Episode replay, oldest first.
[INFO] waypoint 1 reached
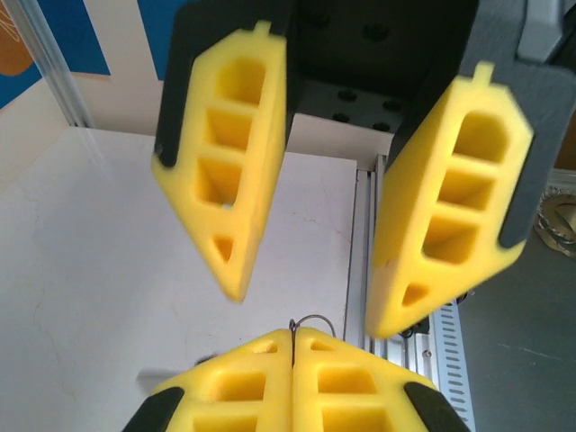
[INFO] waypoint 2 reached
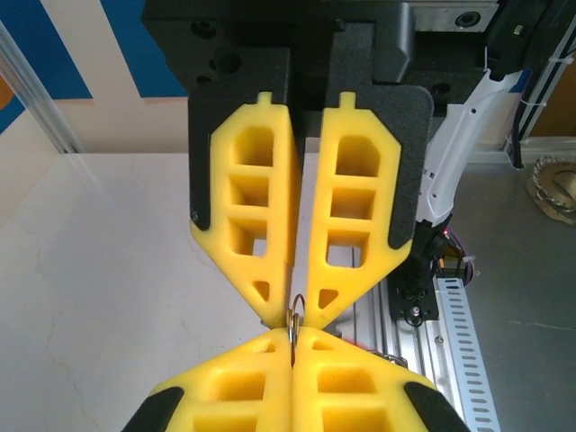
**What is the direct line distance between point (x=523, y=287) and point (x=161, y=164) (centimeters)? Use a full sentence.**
Measured in 3D, the distance from point (x=523, y=287) to point (x=161, y=164) is 74.4 centimetres.

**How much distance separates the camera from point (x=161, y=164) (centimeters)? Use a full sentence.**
Relative to the camera, point (x=161, y=164) sits at a depth of 80.7 centimetres.

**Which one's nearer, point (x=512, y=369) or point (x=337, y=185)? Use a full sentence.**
Of point (x=512, y=369) and point (x=337, y=185), the one in front from the camera's view is point (x=337, y=185).

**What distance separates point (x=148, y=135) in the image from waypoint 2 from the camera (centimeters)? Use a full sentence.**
Point (x=148, y=135) in the image from waypoint 2 has a depth from the camera of 83.7 centimetres.

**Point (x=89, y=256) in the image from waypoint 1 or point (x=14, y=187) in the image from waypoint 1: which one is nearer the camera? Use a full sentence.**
Out of point (x=89, y=256) in the image from waypoint 1 and point (x=14, y=187) in the image from waypoint 1, closest to the camera is point (x=89, y=256) in the image from waypoint 1.

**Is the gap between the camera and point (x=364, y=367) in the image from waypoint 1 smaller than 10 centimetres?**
Yes

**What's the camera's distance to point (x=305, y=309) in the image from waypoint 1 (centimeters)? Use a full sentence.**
Point (x=305, y=309) in the image from waypoint 1 lies at roughly 55.2 centimetres from the camera.

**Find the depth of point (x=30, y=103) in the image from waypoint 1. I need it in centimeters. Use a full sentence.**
Point (x=30, y=103) in the image from waypoint 1 sits 74.5 centimetres from the camera.

